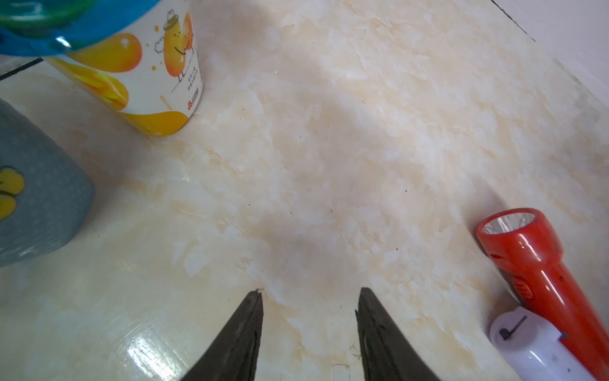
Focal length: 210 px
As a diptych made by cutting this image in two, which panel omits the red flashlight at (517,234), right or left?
Left.
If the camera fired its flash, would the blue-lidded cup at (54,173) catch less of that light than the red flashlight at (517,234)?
No.
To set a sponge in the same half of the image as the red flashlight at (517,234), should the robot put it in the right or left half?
Right.
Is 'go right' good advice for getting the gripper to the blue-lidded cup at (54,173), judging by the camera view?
No.
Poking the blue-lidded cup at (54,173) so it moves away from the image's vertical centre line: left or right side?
Right.
